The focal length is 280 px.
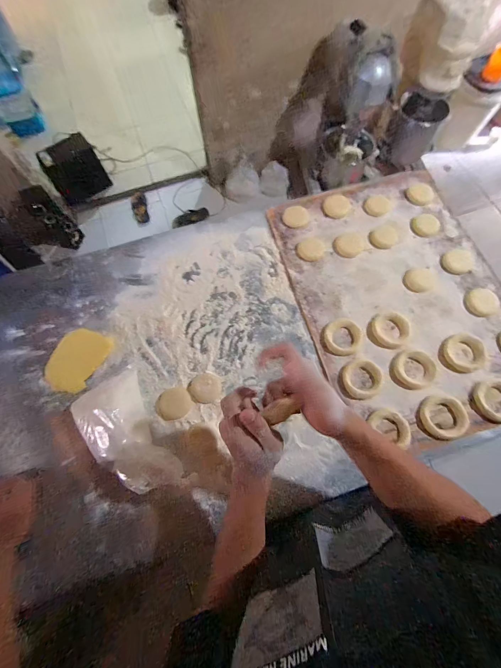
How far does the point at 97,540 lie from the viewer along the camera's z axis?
1.512ft

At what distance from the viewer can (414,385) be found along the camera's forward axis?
531 mm

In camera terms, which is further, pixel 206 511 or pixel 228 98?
pixel 228 98

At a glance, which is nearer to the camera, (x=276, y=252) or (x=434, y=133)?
(x=276, y=252)

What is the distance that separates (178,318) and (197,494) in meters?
0.336

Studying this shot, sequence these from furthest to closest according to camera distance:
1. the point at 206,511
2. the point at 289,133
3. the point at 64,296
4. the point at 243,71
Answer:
the point at 289,133
the point at 243,71
the point at 64,296
the point at 206,511

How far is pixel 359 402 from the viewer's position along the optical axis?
20.56 inches

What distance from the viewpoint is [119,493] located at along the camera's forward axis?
51.0 centimetres

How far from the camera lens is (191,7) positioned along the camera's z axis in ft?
3.781

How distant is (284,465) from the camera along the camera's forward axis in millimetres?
495

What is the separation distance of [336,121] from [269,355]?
173.7 centimetres

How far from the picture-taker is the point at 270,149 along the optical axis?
67.04 inches

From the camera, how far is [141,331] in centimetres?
58.7

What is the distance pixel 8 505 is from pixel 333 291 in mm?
698

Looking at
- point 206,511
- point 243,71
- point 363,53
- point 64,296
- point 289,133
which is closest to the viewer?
point 206,511

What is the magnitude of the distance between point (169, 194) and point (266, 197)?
0.629 metres

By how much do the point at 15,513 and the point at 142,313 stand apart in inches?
15.58

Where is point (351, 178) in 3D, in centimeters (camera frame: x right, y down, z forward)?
(59.0, -90.5, 164.0)

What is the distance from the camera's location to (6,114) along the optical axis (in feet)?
5.935

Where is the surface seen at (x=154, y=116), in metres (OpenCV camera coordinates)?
(-0.702, -1.588, 2.053)

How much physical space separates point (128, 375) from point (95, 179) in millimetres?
1725

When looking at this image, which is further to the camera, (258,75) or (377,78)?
(258,75)

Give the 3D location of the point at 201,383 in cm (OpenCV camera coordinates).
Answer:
(-9.3, 9.5, 53.9)
